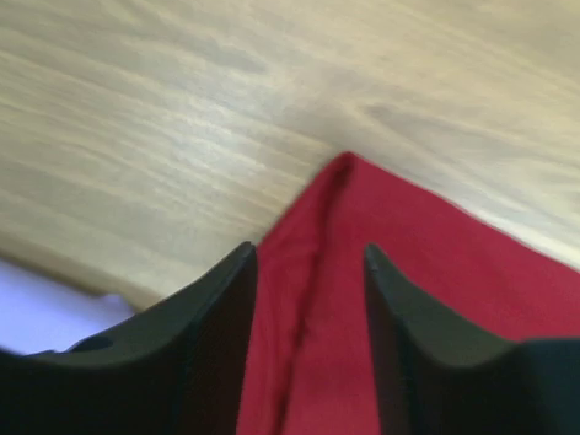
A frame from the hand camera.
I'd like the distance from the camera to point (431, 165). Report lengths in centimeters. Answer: about 24 cm
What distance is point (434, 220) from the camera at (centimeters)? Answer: about 24 cm
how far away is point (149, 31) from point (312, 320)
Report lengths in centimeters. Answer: about 16 cm
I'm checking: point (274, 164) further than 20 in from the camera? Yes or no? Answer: no
